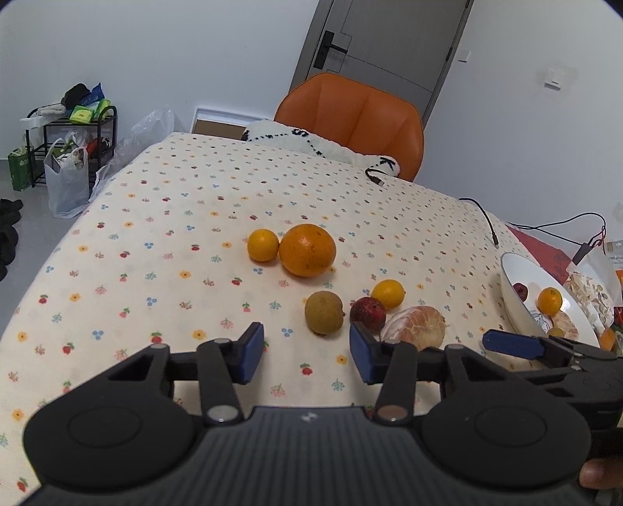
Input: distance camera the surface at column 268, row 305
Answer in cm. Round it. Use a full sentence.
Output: From where the picture was taken, the surface at column 268, row 305 is about 20 cm away.
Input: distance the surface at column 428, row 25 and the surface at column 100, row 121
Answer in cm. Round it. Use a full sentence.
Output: A string stretched from the surface at column 428, row 25 to the surface at column 100, row 121 would measure 198 cm.
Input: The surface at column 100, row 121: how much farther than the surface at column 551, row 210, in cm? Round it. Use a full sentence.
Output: The surface at column 100, row 121 is farther from the camera than the surface at column 551, row 210 by 33 cm.
